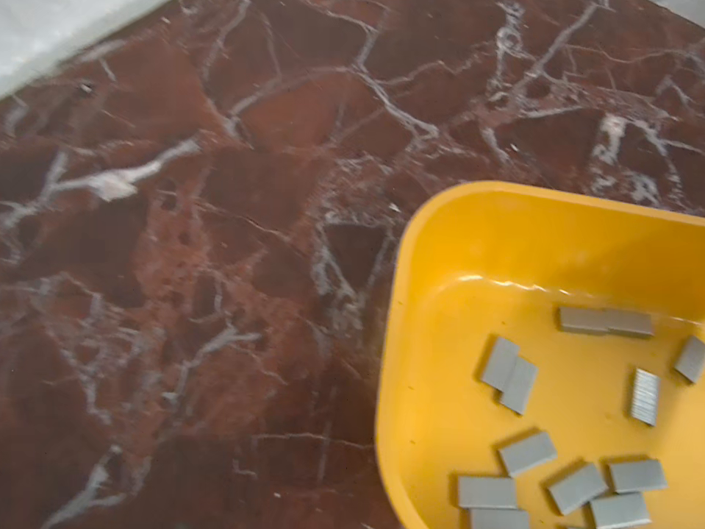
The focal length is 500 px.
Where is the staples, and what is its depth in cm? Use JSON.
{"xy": [575, 488], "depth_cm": 23.6}
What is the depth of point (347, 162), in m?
0.324
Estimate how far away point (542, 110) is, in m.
0.373
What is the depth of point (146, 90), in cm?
33.1
